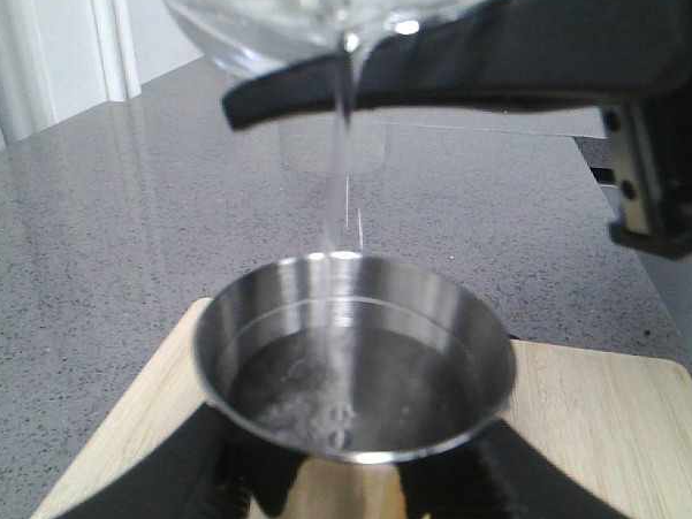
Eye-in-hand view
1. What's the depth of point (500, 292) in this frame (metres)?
Approximately 0.395 metres.
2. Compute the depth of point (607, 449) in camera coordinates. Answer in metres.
Approximately 0.255 metres.
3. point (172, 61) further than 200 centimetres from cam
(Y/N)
N.
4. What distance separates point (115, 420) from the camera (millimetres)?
Approximately 261 millimetres.
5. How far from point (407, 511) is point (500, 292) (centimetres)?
Approximately 32.0 centimetres.
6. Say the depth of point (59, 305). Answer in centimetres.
Approximately 36.8 centimetres.
